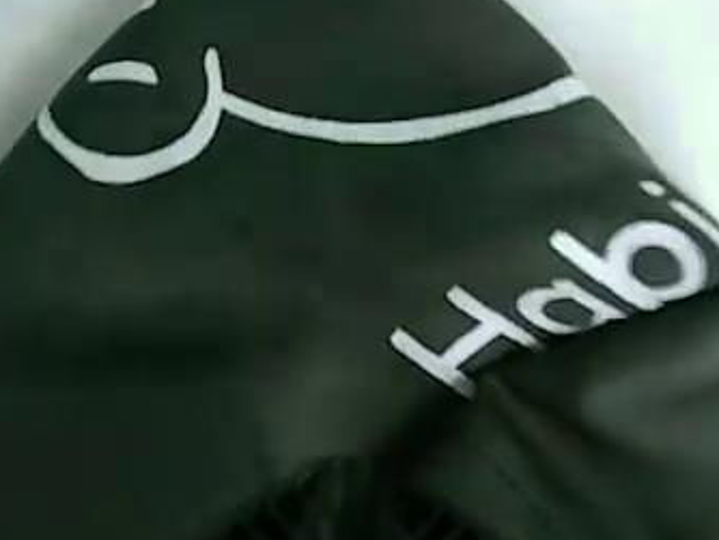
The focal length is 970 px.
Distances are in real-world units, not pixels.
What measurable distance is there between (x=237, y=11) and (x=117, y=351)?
0.053 meters

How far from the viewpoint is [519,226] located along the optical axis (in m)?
0.141

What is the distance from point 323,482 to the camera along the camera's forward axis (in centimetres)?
12.1

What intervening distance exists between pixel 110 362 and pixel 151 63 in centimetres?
4.4

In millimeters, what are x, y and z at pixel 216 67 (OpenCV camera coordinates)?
(-21, -30, 148)

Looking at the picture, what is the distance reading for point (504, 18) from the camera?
148mm

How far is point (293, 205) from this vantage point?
0.144m

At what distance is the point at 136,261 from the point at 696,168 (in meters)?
0.092

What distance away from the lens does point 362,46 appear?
0.484 feet

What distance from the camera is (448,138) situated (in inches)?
5.69

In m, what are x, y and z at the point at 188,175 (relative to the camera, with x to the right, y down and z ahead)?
(-0.025, -0.014, 0.145)

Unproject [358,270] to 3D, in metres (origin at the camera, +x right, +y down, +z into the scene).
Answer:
(0.000, 0.000, 0.142)

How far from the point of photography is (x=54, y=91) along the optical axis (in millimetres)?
162

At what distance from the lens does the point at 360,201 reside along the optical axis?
0.143m

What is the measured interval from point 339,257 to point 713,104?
2.76 inches

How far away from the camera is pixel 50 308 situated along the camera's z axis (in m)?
0.142

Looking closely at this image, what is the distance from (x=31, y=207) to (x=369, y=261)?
4.9cm

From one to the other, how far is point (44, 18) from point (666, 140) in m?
0.102
